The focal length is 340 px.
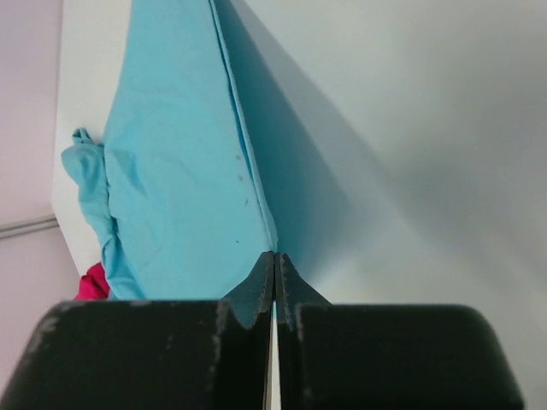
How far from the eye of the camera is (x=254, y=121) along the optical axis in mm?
296

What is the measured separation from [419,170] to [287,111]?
0.368 feet

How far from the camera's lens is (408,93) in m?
0.201

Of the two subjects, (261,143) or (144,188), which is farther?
(144,188)

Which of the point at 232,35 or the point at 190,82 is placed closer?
the point at 232,35

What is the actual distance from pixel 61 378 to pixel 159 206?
0.491 metres

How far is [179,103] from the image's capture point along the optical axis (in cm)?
39.9

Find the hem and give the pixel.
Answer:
(244, 154)

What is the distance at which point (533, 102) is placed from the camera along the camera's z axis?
160mm

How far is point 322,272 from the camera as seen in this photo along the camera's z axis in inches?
11.28

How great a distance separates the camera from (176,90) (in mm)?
396

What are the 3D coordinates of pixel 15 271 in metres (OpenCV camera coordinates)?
(-0.642, 0.234, 0.800)

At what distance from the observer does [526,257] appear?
17.8 cm

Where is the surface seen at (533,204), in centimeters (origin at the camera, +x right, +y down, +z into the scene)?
(13.4, 1.4, 16.9)

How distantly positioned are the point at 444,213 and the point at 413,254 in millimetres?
39

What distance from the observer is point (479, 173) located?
184 millimetres

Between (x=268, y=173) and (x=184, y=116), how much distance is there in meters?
0.161

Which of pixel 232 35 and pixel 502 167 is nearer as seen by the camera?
pixel 502 167
